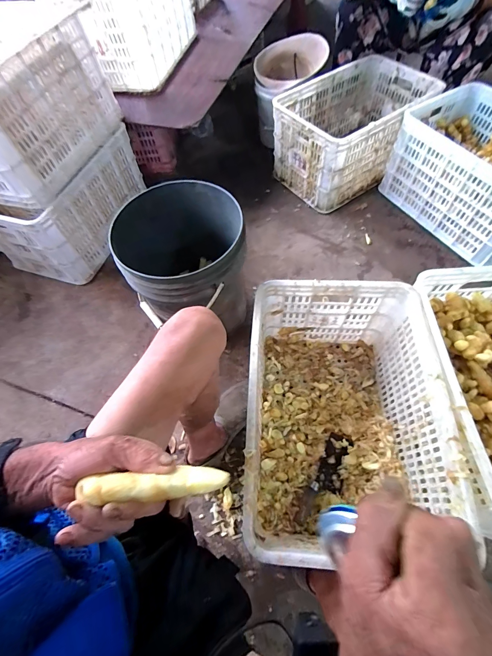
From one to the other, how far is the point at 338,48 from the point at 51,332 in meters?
1.488

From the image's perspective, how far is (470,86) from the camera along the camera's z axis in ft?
3.616

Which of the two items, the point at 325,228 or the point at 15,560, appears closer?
the point at 15,560

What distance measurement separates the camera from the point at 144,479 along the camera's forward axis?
28.1 cm

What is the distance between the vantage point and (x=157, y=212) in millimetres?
795

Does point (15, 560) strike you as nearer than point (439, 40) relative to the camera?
Yes

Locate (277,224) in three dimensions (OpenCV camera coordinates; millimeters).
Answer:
(124, -404, 1190)

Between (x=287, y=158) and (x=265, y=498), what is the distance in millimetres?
1184

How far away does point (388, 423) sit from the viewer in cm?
76.3

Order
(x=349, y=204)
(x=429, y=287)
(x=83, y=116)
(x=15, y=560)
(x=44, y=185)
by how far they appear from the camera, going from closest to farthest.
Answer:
(x=15, y=560), (x=429, y=287), (x=44, y=185), (x=83, y=116), (x=349, y=204)

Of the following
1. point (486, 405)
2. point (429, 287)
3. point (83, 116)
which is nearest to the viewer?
point (486, 405)

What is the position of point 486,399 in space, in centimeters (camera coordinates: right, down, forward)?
(50.5, 15.0, 64.0)

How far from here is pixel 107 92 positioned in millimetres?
1025

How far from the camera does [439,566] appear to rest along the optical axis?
0.160m

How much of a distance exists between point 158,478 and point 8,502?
6.21 inches

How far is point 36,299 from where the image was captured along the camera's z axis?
1.094 metres

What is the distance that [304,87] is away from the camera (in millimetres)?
1160

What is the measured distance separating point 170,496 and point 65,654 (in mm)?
118

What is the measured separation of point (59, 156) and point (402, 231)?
1183 mm

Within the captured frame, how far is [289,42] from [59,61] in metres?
0.925

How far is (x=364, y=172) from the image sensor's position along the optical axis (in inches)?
46.17

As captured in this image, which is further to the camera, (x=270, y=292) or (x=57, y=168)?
(x=57, y=168)

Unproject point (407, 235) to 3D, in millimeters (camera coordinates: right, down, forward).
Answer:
(607, -347, 1145)
